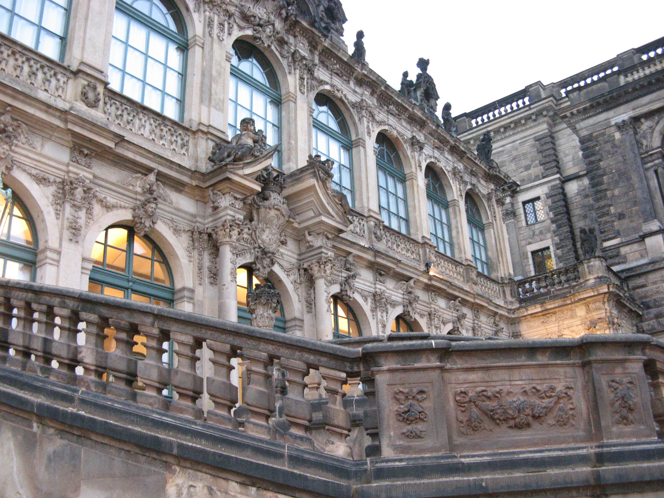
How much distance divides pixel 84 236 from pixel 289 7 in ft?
28.5

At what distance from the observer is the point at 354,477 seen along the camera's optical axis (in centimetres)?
469

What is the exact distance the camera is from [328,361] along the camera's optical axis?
201 inches

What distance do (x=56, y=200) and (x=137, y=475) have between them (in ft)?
22.8

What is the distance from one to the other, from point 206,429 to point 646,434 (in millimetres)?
3429

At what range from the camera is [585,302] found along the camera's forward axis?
22.1 m

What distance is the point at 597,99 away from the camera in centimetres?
2675

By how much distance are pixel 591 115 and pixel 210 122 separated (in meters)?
19.6

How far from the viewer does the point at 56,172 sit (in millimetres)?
10352

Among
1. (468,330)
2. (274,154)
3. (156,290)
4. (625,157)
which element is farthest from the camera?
(625,157)

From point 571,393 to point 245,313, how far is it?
8.49 metres

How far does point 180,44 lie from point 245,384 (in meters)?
10.2

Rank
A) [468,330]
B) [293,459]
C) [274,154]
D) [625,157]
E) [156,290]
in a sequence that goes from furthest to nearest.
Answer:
[625,157]
[468,330]
[274,154]
[156,290]
[293,459]

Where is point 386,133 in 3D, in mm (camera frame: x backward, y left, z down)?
(-19703, -1662, -3500)

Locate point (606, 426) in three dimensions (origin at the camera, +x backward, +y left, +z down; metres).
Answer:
(-5.11, -2.16, 1.40)

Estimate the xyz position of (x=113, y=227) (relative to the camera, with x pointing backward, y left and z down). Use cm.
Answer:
(-1125, 380, -37)

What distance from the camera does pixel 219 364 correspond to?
5016mm

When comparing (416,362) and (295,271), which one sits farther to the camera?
(295,271)

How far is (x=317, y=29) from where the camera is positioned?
17.0 meters

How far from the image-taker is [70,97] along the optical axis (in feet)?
35.6

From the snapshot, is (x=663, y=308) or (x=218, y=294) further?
(x=663, y=308)

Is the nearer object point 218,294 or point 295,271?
point 218,294

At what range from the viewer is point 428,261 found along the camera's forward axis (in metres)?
18.9
